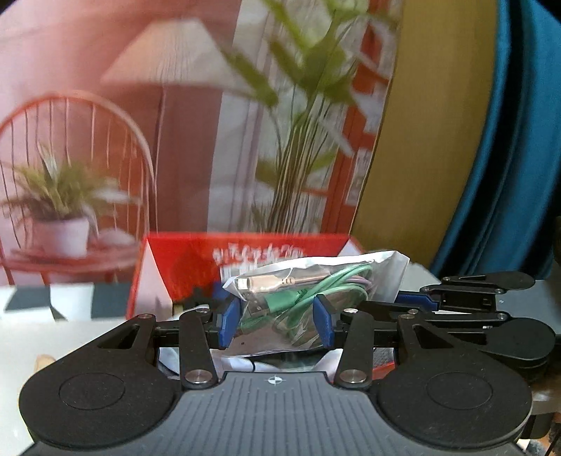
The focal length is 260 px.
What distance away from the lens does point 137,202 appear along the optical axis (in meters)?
0.457

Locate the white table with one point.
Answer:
(53, 337)

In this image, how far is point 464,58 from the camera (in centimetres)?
42.3

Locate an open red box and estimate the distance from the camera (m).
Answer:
(196, 260), 0.342 m

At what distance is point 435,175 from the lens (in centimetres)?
59.3

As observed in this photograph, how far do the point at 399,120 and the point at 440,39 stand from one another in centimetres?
27.6

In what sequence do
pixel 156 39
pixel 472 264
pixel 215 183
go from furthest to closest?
pixel 472 264 > pixel 215 183 > pixel 156 39

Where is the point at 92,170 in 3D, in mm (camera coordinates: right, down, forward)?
(-339, -120, 381)

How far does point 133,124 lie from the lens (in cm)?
37.6

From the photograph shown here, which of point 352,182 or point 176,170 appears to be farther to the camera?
point 352,182

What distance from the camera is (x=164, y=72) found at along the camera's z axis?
1.148 ft

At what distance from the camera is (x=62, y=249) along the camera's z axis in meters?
0.421

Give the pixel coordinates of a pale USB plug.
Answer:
(261,282)

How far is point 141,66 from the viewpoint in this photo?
1.071ft

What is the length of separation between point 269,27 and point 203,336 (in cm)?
50.6

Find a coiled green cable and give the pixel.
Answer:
[316,293]

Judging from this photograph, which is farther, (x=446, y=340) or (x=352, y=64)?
(x=352, y=64)

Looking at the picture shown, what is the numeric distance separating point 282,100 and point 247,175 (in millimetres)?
170

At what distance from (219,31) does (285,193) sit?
1.208ft

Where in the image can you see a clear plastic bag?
(351,270)

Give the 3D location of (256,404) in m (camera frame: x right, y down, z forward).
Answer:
(-0.005, 0.038, 0.050)

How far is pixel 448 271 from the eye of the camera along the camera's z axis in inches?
25.23
